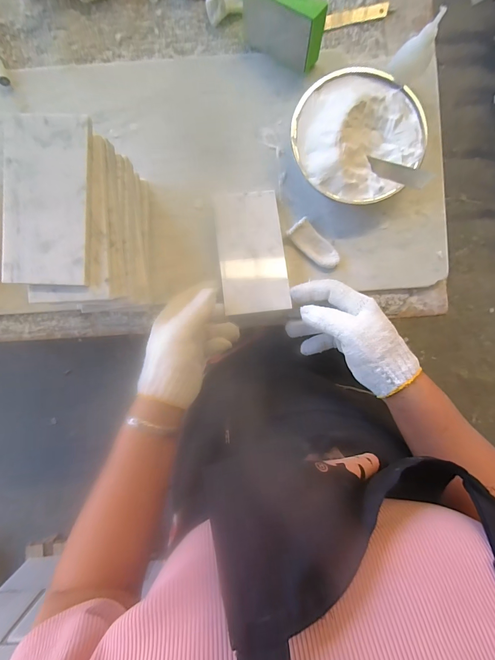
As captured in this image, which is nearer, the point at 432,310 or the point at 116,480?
the point at 116,480

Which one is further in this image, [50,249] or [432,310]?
[432,310]

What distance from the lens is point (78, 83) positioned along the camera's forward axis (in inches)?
15.31

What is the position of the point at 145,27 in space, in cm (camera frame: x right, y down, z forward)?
(-13.0, -38.3, 40.1)

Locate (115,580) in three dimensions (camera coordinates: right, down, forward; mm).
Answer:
(-119, 225, 284)

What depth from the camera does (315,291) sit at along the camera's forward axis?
14.24 inches

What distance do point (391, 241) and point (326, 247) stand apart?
8.9 cm

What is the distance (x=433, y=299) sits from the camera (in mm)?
413

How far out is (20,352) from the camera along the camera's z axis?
1245 mm

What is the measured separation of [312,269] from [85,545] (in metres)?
0.373

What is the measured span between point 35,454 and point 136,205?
4.426ft

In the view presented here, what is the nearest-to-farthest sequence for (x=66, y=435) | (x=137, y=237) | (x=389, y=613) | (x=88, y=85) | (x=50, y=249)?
(x=389, y=613) < (x=50, y=249) < (x=137, y=237) < (x=88, y=85) < (x=66, y=435)

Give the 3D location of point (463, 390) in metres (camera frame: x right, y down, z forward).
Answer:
(0.847, 0.238, 1.242)

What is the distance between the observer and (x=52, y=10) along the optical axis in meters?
0.402

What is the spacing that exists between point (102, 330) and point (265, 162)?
0.988ft

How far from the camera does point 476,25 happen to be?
1.152 meters

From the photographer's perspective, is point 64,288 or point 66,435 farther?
point 66,435

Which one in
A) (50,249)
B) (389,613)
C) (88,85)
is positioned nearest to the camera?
(389,613)

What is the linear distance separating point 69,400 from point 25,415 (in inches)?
9.17

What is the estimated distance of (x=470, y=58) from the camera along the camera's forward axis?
119.8 cm

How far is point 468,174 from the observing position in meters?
1.242

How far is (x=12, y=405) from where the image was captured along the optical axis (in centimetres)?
130.2

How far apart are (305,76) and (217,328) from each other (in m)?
0.332
